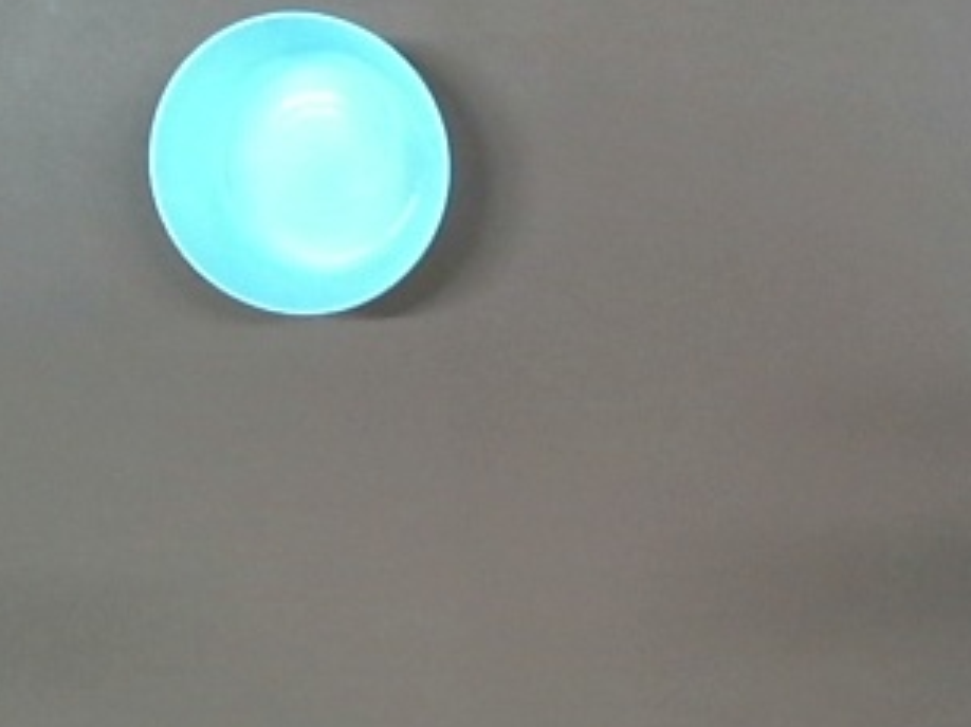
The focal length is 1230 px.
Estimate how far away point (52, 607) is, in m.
0.560
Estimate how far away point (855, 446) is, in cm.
55.2
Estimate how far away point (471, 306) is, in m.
0.542
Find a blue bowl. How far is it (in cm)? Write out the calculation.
Pixel: (303, 160)
Opposite edges: (150, 163), (449, 163)
Size in pixels = 449 − 150 = 299 px
True size ≈ 11.9 cm
Depth = focal length × true size ÷ size in pixels = 1230 × 11.9 ÷ 299 = 49.0 cm
